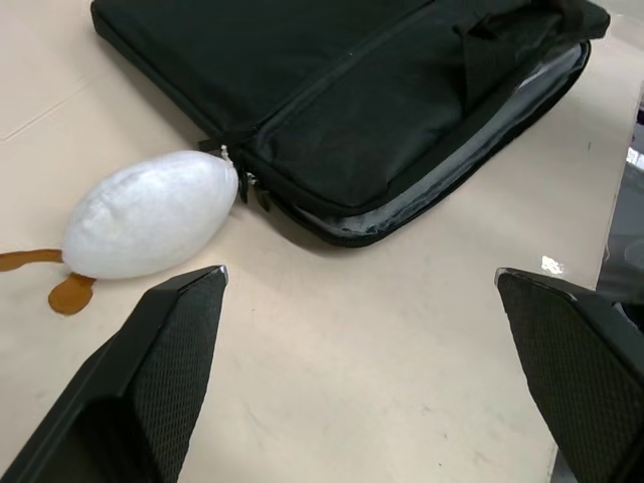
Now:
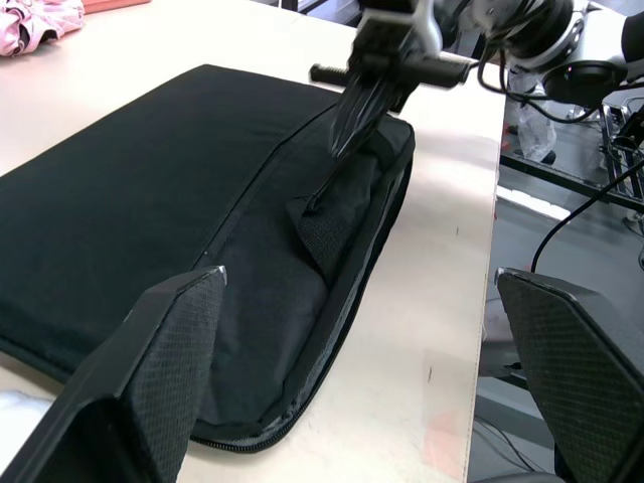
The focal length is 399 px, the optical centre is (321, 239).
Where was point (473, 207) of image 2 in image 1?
[609, 123]
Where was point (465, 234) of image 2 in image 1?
[597, 150]
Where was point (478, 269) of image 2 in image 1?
[607, 188]
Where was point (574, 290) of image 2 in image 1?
on the gripper
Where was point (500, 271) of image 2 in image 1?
on the gripper
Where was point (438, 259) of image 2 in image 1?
[565, 170]
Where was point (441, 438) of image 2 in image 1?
hidden
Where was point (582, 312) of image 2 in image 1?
on the gripper
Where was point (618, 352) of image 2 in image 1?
on the gripper
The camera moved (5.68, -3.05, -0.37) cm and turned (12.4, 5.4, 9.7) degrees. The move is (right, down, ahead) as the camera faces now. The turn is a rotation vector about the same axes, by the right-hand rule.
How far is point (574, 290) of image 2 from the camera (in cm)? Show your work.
Match in image 1: it moves with the camera, so can't triangulate
Depth by eye ≈ 7.6 cm
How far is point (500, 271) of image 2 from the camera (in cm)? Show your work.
Match in image 1: it moves with the camera, so can't triangulate
Depth by eye ≈ 10.1 cm
